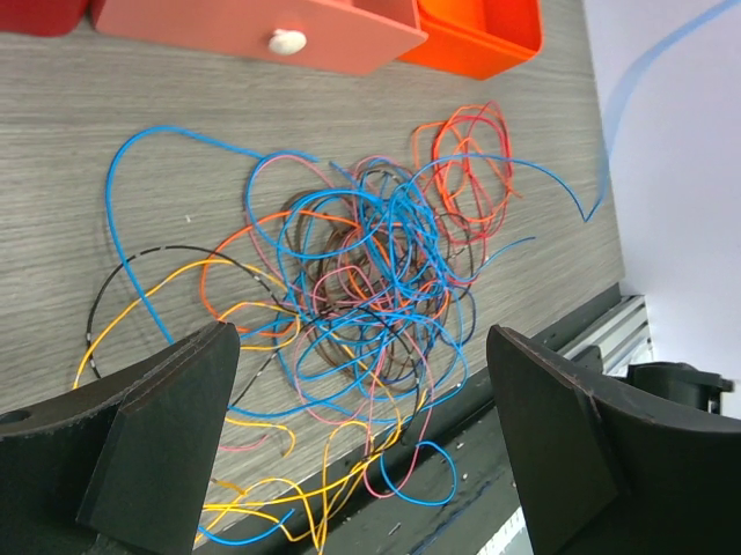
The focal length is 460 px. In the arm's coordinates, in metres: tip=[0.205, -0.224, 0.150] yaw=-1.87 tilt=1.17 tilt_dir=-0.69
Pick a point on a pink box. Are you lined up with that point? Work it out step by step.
Pink box: at (353, 35)
Going straight down, the gripper lands at: (198, 339)
Error right in the picture ≈ 0.063 m
Error up in the picture ≈ 0.184 m
Picture right, in the arm's axes = (cos(yaw), sin(yaw)) = (cos(-1.87), sin(-1.87)) = (-0.295, -0.956)
Picture up, in the arm's axes = (-sin(yaw), cos(yaw)) = (0.956, -0.295)
Move = error right · picture right + error up · picture up = 0.063 · (-0.295, -0.956) + 0.184 · (0.956, -0.295) = (0.157, -0.115) m
New position = tip + move = (0.205, -0.224) + (0.157, -0.115) = (0.362, -0.339) m
Distance to move = √(0.157² + (-0.115)²) = 0.195 m
Lined up (within 0.02 m)? 0.195 ≥ 0.02, so no
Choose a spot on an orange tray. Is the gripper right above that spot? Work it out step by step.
Orange tray: at (479, 39)
Going straight down, the gripper lands at: (198, 339)
Error right in the picture ≈ 0.186 m
Error up in the picture ≈ 0.236 m
Picture right, in the arm's axes = (cos(yaw), sin(yaw)) = (cos(-1.87), sin(-1.87)) = (-0.295, -0.956)
Picture up, in the arm's axes = (-sin(yaw), cos(yaw)) = (0.956, -0.295)
Move = error right · picture right + error up · picture up = 0.186 · (-0.295, -0.956) + 0.236 · (0.956, -0.295) = (0.171, -0.247) m
New position = tip + move = (0.205, -0.224) + (0.171, -0.247) = (0.376, -0.471) m
Distance to move = √(0.171² + (-0.247)²) = 0.300 m
Lined up (within 0.02 m)? 0.300 ≥ 0.02, so no
